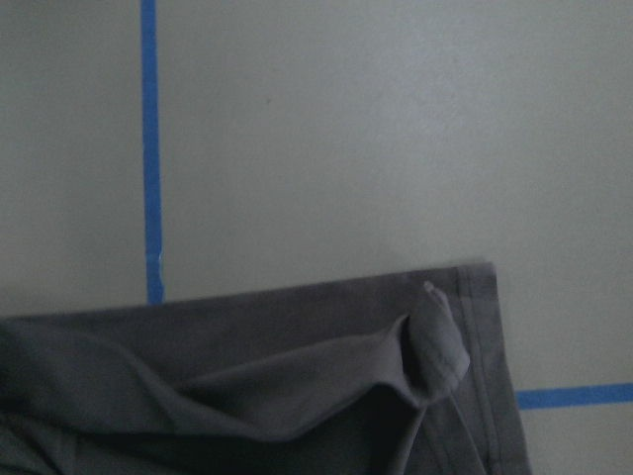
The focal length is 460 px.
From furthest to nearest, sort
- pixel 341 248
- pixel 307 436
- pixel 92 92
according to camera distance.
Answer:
pixel 92 92
pixel 341 248
pixel 307 436

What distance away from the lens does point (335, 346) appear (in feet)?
0.803

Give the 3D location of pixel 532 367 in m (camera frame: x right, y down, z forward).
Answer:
(0.114, 0.070, 0.243)

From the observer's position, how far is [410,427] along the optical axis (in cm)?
23.4

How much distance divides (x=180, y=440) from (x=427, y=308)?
147 millimetres

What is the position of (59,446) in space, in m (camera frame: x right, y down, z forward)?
(-0.135, 0.110, 0.238)

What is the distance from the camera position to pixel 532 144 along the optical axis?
269 millimetres

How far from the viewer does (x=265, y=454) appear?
9.18 inches

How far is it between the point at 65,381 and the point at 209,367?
76 mm

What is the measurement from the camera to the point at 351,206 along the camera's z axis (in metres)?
0.262

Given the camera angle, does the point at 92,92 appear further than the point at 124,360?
Yes

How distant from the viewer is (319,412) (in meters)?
0.233

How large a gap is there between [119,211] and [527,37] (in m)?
0.269

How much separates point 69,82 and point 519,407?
1.056ft

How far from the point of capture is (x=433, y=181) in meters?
0.265

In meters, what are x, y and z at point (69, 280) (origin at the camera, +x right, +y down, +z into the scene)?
(-0.140, 0.025, 0.258)

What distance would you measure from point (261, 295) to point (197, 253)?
0.144 feet

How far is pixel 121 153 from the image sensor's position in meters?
0.273

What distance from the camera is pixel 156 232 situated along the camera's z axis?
0.860ft

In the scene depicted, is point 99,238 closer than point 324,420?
No

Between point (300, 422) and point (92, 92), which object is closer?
point (300, 422)

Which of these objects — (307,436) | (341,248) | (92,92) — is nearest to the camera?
(307,436)

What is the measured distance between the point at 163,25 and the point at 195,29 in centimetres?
2.1
